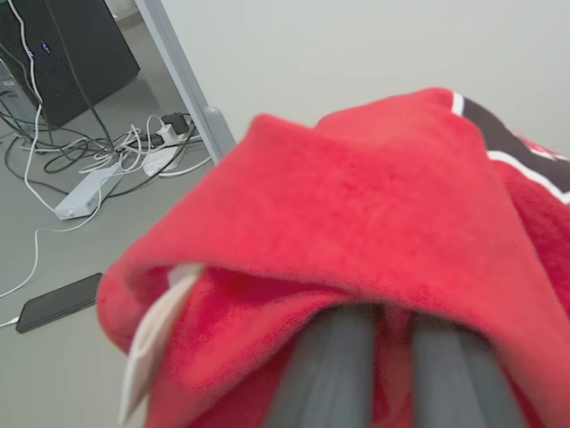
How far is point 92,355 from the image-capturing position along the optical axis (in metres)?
0.861

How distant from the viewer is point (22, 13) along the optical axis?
5.552ft

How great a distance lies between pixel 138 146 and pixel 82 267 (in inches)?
19.54

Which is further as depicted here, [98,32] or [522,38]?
[98,32]

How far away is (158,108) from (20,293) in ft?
2.949

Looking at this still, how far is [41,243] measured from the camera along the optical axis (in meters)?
1.220

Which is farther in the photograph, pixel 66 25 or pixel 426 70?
pixel 66 25

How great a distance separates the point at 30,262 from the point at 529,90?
1.132 meters

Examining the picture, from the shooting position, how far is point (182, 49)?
2.864 ft

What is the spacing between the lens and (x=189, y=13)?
0.787 m

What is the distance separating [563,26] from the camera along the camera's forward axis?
0.482 meters

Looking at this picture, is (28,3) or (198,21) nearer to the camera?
(198,21)

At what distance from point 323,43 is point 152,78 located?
1561 mm

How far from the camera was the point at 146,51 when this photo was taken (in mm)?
2406

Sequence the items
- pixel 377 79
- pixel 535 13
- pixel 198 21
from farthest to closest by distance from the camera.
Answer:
pixel 198 21
pixel 377 79
pixel 535 13

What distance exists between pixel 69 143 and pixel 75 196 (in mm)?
486

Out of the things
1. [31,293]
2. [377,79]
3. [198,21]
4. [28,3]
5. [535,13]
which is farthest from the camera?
[28,3]

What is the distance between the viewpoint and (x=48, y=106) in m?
1.826

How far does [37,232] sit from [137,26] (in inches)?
73.35

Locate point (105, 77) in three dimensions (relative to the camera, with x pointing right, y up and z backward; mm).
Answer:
(-757, 591, -2048)

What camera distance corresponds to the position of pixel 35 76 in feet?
5.830

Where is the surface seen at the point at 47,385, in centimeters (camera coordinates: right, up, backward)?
(-37.9, -27.7, -84.7)

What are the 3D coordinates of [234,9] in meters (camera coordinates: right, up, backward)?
(-0.085, 0.339, -0.733)
